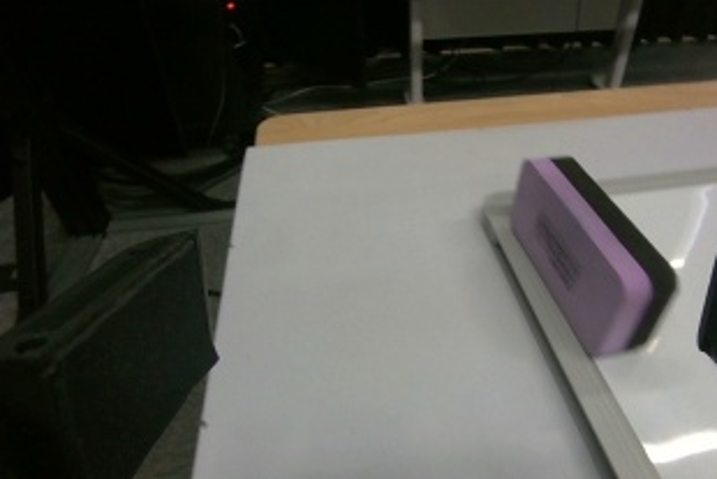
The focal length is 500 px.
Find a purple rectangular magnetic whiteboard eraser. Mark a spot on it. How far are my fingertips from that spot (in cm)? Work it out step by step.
Where the fingertips would meet: at (449, 265), depth ≈ 11.4 cm
Purple rectangular magnetic whiteboard eraser: at (602, 269), depth ≈ 22.4 cm
Forward = object depth - fingertip depth = 22.4 - 11.4 = 11.0 cm
Right of the fingertips ≈ 7.8 cm
Down from the fingertips ≈ 0.9 cm
Total distance = sqrt(forward^2 + right^2 + down^2) = sqrt(11.0^2 + 7.8^2 + 0.9^2) = 13.5 cm
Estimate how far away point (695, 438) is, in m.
0.213
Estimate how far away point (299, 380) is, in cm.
24.5
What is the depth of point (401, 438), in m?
0.222
